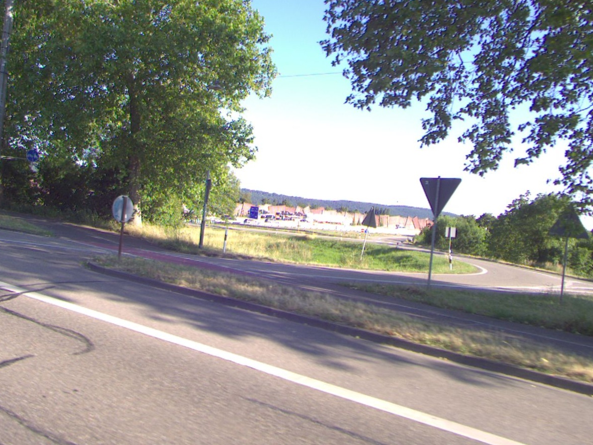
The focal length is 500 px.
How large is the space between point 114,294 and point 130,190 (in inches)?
699

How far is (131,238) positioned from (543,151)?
18230 mm

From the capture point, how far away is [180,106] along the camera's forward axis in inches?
985

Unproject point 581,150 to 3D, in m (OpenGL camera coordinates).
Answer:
(7.22, 1.77, -12.98)

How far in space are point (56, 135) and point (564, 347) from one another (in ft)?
69.7

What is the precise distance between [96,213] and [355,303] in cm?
2482

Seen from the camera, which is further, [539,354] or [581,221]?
[581,221]

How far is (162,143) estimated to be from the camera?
24.9m

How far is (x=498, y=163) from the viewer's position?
14186 millimetres

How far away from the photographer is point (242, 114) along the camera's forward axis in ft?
91.6

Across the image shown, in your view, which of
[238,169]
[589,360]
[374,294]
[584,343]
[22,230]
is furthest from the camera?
[238,169]

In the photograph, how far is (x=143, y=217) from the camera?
29866mm

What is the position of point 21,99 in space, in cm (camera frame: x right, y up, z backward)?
(-1470, 634, -2575)

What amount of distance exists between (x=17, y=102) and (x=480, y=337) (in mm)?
26399

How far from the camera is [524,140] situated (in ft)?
37.2

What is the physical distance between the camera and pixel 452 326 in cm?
892

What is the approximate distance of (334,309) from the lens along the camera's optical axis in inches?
328

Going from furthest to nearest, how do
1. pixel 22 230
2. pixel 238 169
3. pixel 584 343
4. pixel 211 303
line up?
1. pixel 238 169
2. pixel 22 230
3. pixel 584 343
4. pixel 211 303

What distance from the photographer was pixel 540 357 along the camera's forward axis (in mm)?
6931

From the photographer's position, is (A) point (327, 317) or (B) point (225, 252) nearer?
(A) point (327, 317)

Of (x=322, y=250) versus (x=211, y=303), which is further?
(x=322, y=250)

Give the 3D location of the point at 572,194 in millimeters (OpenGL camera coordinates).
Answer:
(7074, 703, -13143)

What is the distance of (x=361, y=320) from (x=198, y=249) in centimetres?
1450
